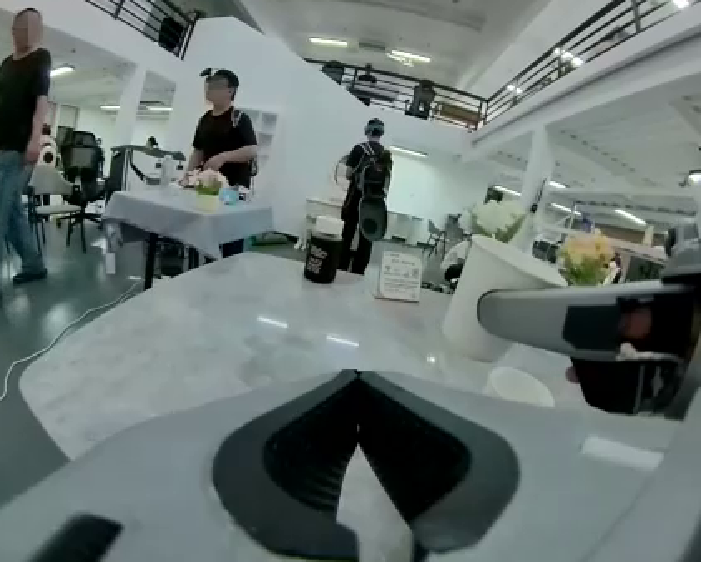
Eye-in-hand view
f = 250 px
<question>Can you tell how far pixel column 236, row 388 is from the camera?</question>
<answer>Looks like 10.7 inches.</answer>
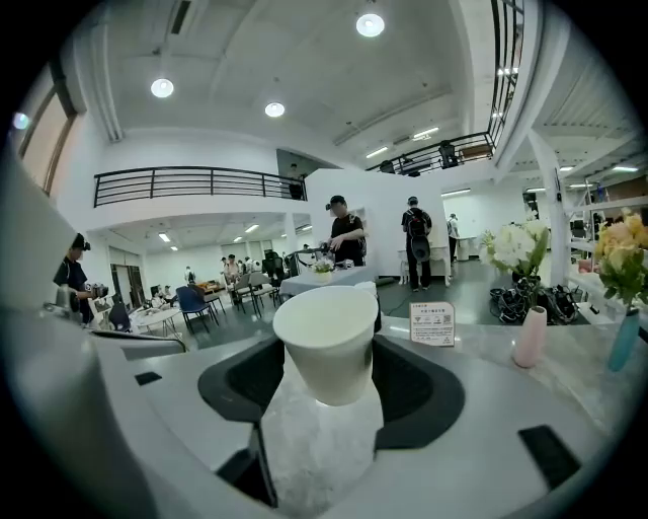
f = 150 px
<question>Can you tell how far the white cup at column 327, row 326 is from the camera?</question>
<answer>Looks like 3.1 inches.</answer>
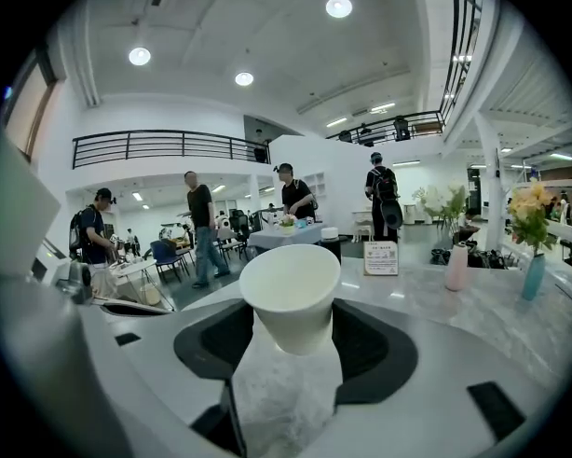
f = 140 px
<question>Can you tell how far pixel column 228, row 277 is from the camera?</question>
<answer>Looks like 90.7 inches.</answer>
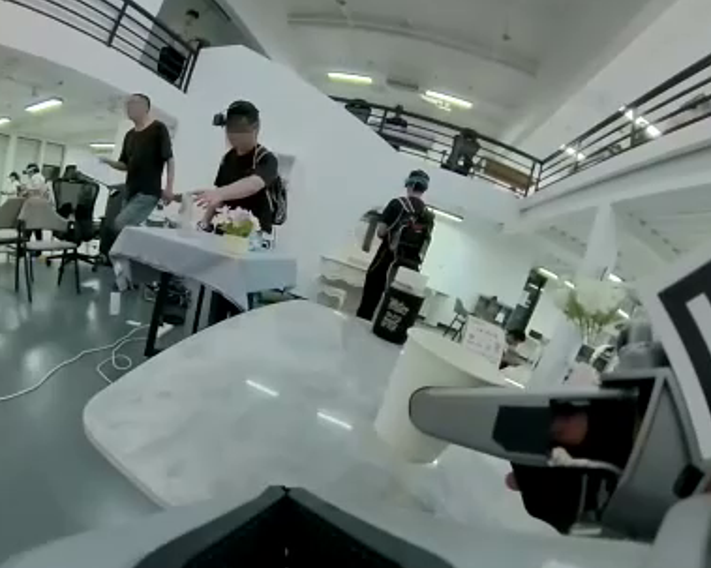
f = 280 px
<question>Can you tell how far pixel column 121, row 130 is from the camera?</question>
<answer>Looks like 120.0 inches.</answer>
